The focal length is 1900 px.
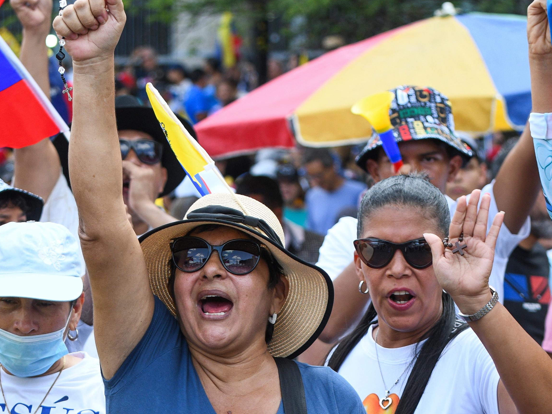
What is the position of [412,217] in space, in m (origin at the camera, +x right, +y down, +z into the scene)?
(0.44, 0.03, 6.15)

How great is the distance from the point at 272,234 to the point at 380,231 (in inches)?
40.2

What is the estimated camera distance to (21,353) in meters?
6.19

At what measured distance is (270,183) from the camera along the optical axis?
43.0ft

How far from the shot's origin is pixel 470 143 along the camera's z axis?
441 inches

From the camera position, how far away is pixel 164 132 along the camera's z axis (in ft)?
22.7

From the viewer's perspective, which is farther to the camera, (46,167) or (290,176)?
(290,176)

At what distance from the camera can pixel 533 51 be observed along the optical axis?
206 inches

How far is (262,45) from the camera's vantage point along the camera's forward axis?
33350mm

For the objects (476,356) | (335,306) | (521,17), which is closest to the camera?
(476,356)

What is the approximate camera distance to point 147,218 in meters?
8.26

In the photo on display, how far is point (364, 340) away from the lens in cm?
647

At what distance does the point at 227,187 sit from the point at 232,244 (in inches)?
19.0

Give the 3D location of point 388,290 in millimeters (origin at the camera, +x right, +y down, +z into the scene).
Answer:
(358, 264, 6045)

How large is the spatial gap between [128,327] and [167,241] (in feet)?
1.38

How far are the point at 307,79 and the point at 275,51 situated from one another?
21513 mm

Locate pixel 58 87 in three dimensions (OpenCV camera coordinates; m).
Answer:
(-1.55, -0.85, 13.57)

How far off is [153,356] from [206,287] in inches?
9.1

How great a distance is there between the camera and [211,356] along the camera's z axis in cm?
513

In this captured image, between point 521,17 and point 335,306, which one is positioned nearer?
point 335,306

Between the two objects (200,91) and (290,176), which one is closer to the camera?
(290,176)

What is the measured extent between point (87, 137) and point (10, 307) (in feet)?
5.98

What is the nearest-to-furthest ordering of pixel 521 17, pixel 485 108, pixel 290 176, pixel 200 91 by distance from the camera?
pixel 485 108 < pixel 290 176 < pixel 521 17 < pixel 200 91
